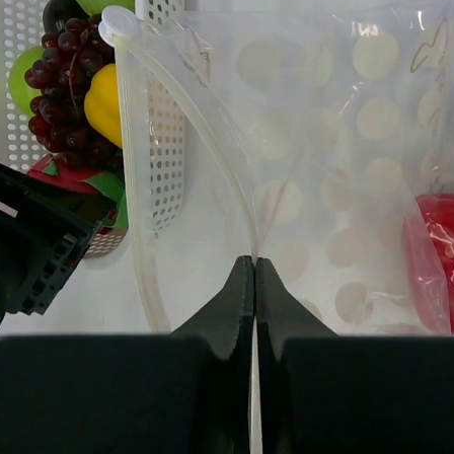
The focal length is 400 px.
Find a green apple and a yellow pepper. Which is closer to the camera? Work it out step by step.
Green apple: at (22, 93), depth ≈ 41.0 cm
Yellow pepper: at (100, 101), depth ≈ 35.6 cm
Depths: 35.6 < 41.0
Closer: yellow pepper
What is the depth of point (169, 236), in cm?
42.5
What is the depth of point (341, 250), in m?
0.323
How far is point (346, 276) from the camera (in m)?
0.322
